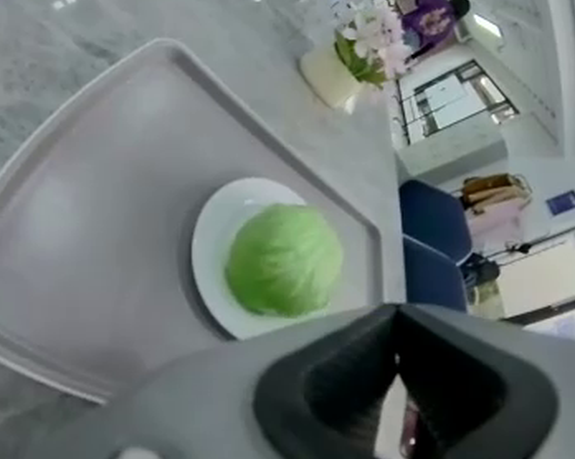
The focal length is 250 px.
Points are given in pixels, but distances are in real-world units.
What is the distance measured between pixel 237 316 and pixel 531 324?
4.174 meters

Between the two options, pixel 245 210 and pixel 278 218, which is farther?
pixel 245 210

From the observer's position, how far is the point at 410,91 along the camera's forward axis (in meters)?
4.853

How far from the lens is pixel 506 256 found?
2.636m

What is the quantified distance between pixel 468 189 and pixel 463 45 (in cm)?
452.0

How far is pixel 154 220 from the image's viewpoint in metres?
0.203

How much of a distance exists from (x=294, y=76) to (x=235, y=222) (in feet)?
1.077

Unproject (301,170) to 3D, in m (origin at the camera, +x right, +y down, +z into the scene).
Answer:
(0.017, -0.079, 0.340)

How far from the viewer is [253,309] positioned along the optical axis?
9.04 inches

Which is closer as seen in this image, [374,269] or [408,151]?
[374,269]

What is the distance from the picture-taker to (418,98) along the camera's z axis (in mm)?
4597

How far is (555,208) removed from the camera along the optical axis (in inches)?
84.29

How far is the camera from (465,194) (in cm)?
284.0

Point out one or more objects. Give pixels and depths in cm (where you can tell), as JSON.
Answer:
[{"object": "small white dish", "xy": [220, 231], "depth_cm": 24.1}, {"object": "round green cabbage", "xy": [286, 261], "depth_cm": 20.1}, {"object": "grey tray", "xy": [65, 245]}]

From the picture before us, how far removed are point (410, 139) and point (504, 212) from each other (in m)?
2.603

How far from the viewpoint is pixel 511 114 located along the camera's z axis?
292.7cm

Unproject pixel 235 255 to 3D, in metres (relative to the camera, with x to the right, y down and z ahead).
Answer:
(-0.044, 0.022, 0.223)
